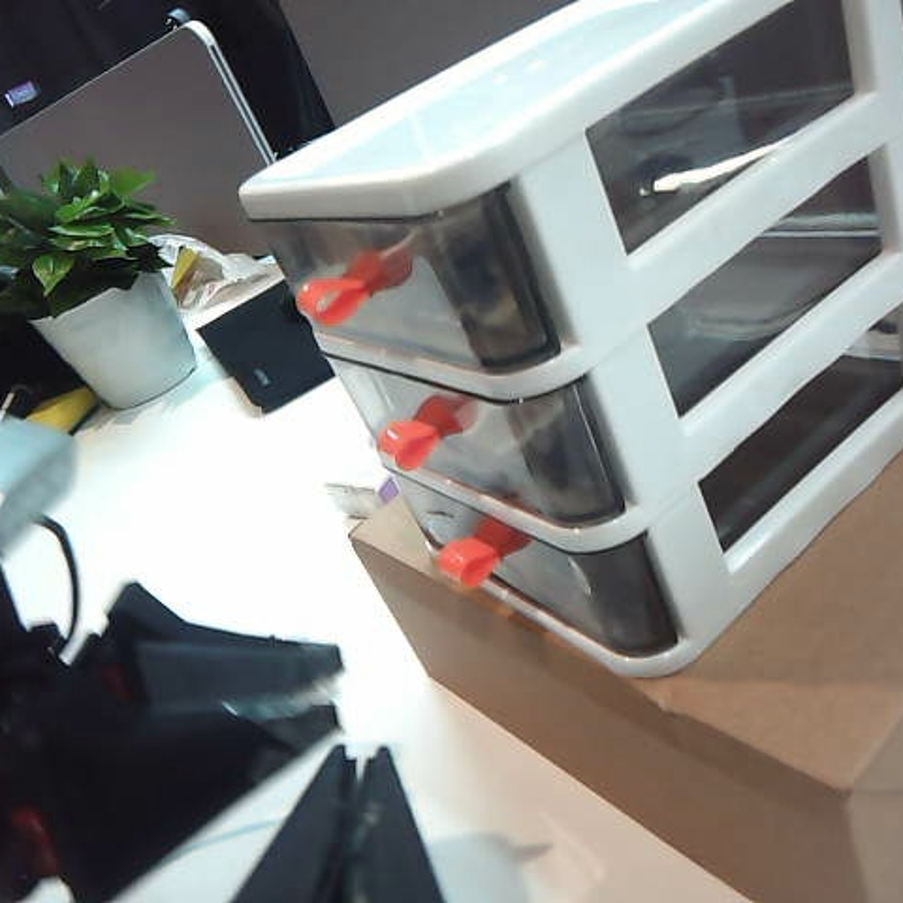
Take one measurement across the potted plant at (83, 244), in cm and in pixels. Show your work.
True size ≈ 20.3 cm
Opposite edges: (40, 334), (119, 172)
Size in the image = √((119 - 40)² + (334 - 172)²) = 180 px
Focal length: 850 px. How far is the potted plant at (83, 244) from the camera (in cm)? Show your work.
Depth = focal length · true size / size in the image = 850 · 20.3 / 180 = 95.9 cm
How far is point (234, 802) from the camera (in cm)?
25.7
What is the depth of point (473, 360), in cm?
21.5
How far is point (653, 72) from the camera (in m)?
0.191
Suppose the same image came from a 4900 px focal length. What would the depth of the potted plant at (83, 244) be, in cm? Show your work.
Depth = focal length · true size / size in the image = 4900 · 20.3 / 180 = 552.6 cm
